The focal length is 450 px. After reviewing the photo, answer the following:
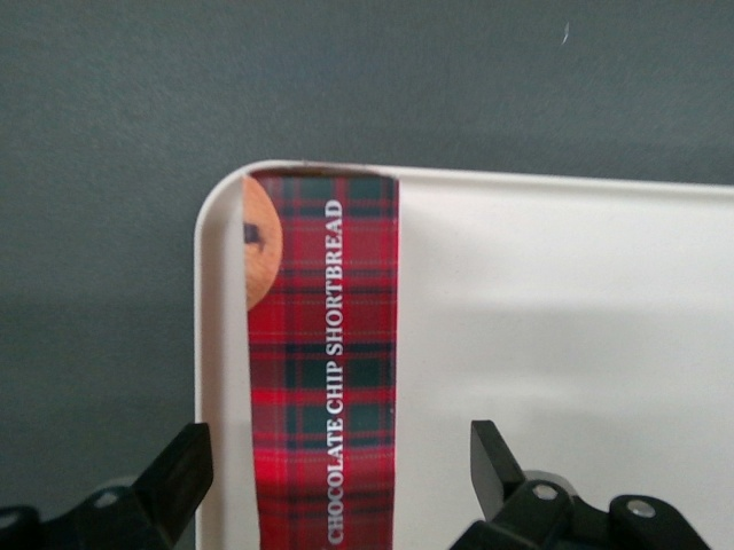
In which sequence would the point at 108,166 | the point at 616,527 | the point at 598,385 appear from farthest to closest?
the point at 598,385 → the point at 108,166 → the point at 616,527

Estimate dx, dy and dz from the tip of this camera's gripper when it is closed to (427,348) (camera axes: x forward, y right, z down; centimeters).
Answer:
(3.7, 3.8, -2.2)

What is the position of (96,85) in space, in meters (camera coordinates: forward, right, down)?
(0.180, -0.111, -0.080)

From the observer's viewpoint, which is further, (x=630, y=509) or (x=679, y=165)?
(x=679, y=165)

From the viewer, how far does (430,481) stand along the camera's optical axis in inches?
8.23

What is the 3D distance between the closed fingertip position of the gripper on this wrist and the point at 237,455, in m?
0.065

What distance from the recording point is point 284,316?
0.388ft

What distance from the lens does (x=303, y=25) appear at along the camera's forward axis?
180mm

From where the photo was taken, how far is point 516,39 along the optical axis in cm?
18.4

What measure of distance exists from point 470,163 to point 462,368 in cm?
9.2

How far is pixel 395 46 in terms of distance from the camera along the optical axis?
0.599ft

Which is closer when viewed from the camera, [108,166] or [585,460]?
[108,166]

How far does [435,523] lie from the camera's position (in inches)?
8.35

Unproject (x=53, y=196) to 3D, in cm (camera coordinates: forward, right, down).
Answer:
(18.4, -13.2, -3.5)

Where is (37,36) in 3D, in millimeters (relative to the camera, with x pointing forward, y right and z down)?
(176, -132, -97)

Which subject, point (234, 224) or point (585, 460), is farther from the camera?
point (585, 460)

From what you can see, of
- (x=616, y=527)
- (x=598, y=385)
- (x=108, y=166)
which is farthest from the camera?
(x=598, y=385)

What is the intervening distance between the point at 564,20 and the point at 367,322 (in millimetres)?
159

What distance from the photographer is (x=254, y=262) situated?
11.5 cm

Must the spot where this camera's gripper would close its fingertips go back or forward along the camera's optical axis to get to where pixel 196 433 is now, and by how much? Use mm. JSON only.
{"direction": "back", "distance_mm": 26}

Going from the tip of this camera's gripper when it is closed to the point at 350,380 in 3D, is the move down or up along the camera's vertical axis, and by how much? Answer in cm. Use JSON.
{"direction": "up", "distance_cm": 2.5}

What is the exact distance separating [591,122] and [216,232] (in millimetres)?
168

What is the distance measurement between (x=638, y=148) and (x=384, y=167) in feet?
0.371

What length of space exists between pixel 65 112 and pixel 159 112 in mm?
38

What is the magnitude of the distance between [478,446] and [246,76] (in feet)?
0.542

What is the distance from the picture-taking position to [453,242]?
0.642 feet

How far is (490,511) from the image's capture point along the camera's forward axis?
0.121 metres
